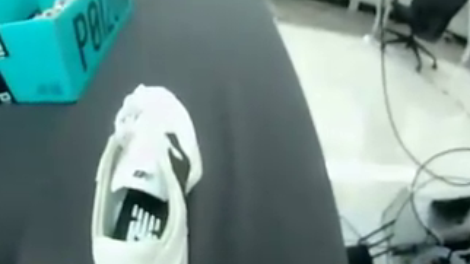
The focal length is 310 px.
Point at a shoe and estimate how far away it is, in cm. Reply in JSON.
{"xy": [152, 161], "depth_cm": 30.9}
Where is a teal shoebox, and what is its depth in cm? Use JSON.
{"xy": [3, 54], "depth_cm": 40.7}
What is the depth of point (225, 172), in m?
0.397
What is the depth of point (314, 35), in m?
2.326
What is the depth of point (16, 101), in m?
0.484
